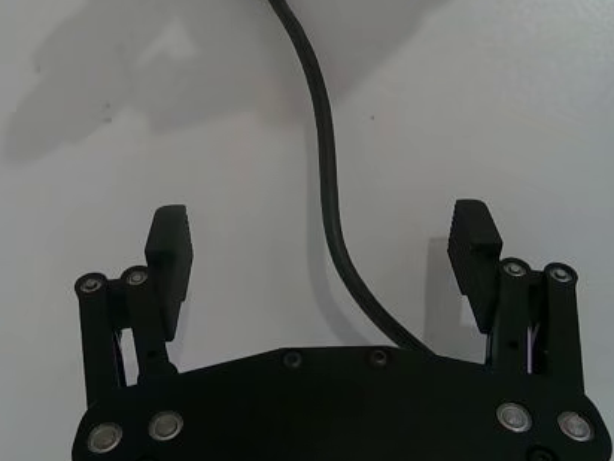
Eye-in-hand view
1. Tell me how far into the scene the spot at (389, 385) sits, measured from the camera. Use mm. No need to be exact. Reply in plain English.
Along the camera's viewing axis, the spot at (389, 385) is 113 mm out.
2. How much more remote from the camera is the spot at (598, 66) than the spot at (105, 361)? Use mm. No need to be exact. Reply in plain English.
The range offset of the spot at (598, 66) beyond the spot at (105, 361) is 77 mm.
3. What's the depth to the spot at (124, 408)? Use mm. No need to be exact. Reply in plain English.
The spot at (124, 408) sits 112 mm from the camera.
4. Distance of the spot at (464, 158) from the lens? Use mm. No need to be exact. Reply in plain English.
Seen from the camera, the spot at (464, 158) lies at a depth of 219 mm.
